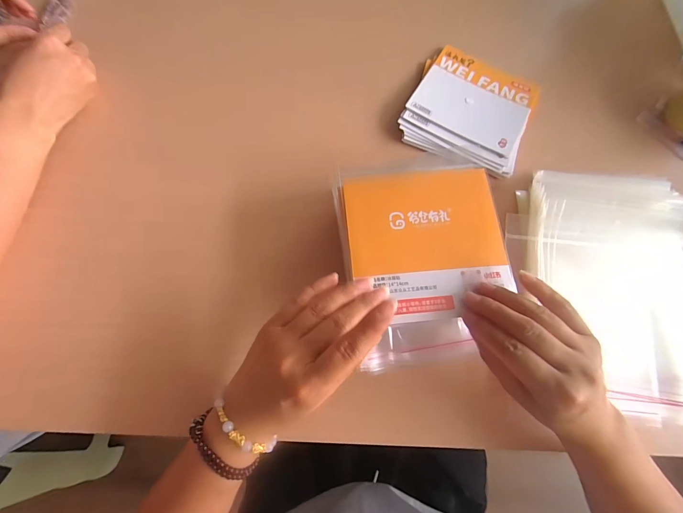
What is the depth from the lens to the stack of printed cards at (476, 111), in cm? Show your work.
Edges: (413, 90), (524, 130)
Real span across the view ≈ 14.5 cm
Span in the image = √((524 - 413)² + (130 - 90)²) = 118 px
Focal length ≈ 300 px
Distance = focal length × real span / span in the image = 300 × 14.5 / 118 = 36.9 cm
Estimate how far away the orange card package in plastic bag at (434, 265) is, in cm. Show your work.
Edges: (406, 165), (443, 357)
Real span across the view ≈ 17.2 cm
Span in the image = √((443 - 406)² + (357 - 165)²) = 196 px
Distance = focal length × real span / span in the image = 300 × 17.2 / 196 = 26.3 cm
